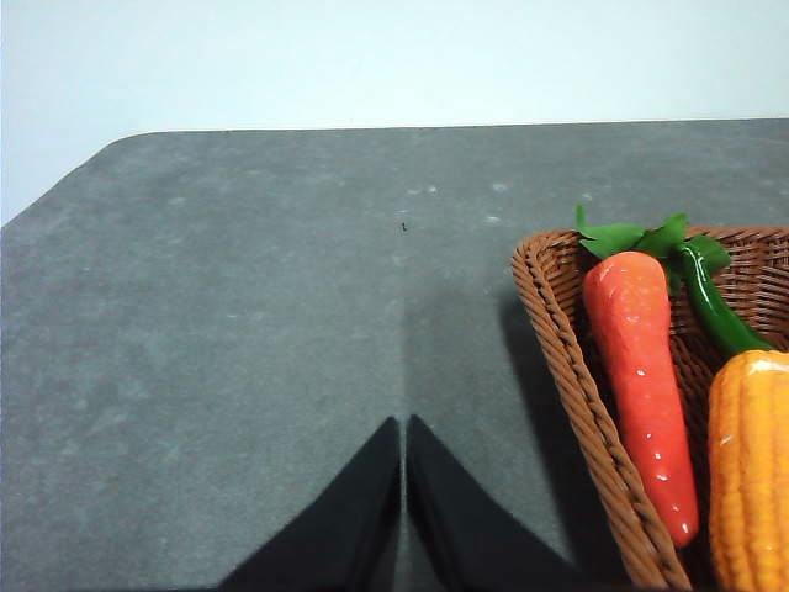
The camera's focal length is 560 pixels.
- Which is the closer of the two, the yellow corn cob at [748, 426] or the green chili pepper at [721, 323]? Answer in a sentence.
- In the depth comparison of the yellow corn cob at [748, 426] and the green chili pepper at [721, 323], the closer one is the yellow corn cob.
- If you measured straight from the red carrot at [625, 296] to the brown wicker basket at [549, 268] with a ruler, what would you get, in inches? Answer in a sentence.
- The segment joining the red carrot at [625, 296] and the brown wicker basket at [549, 268] has a length of 2 inches.
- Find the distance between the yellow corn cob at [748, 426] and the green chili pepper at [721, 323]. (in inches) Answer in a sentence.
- Taking depth into account, the yellow corn cob at [748, 426] and the green chili pepper at [721, 323] are 3 inches apart.
